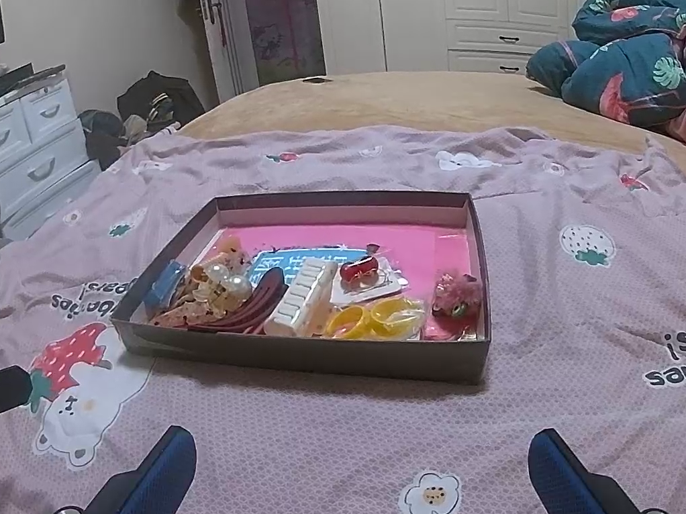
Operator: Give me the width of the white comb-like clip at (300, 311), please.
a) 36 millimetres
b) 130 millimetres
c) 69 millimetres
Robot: a
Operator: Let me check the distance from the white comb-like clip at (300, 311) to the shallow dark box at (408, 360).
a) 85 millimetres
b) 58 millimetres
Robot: a
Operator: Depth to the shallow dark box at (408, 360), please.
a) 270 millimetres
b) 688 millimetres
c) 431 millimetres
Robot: a
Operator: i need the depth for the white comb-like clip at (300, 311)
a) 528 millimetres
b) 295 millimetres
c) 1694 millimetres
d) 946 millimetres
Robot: b
